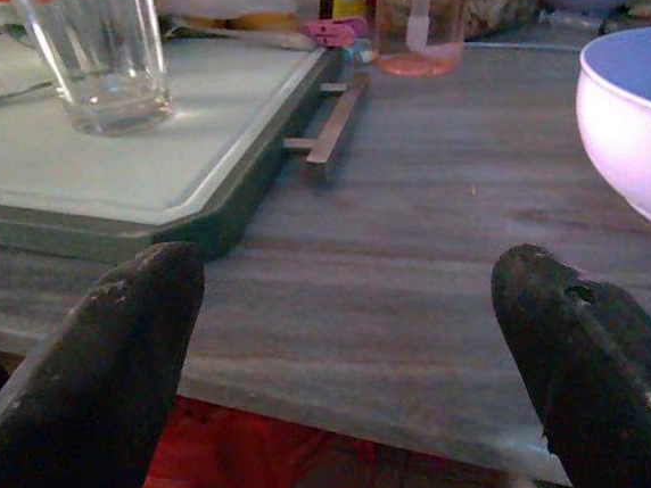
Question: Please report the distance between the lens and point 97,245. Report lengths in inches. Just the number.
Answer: 7.4

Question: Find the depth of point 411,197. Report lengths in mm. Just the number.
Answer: 219

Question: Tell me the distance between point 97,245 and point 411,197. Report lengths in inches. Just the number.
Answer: 5.5

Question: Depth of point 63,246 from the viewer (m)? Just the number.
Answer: 0.191

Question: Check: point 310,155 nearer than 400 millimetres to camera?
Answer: yes

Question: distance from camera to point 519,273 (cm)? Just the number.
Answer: 9.1

